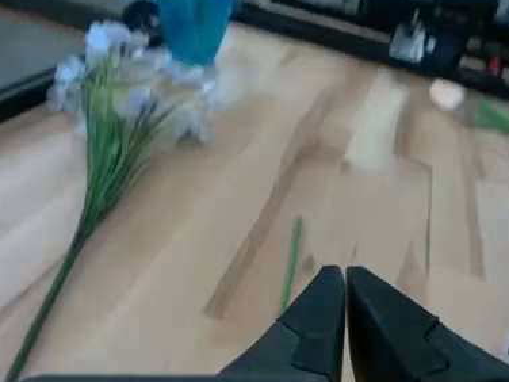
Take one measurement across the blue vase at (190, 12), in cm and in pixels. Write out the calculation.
Actual size ≈ 8.1 cm
Edges: (160, 12), (230, 12)
Size in pixels = 230 - 160 = 70 px
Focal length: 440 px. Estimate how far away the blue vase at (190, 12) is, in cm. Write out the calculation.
Depth = focal length * actual size / size in pixels = 440 * 8.1 / 70 = 50.9 cm
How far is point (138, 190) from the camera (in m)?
0.326
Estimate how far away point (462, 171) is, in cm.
45.9
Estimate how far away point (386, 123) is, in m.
0.514
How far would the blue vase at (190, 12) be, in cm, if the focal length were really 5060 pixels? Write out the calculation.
Depth = focal length * actual size / size in pixels = 5060 * 8.1 / 70 = 585.5 cm
